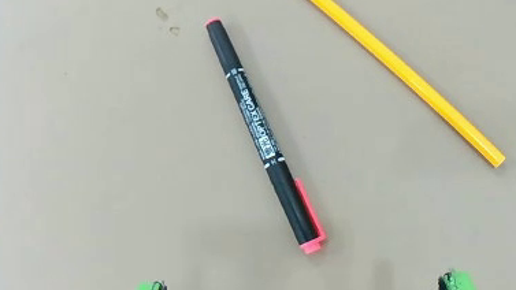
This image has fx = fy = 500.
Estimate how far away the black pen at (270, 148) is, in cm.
26.3
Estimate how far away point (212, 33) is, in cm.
25.9
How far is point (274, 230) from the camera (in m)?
0.251
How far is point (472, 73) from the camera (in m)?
0.244
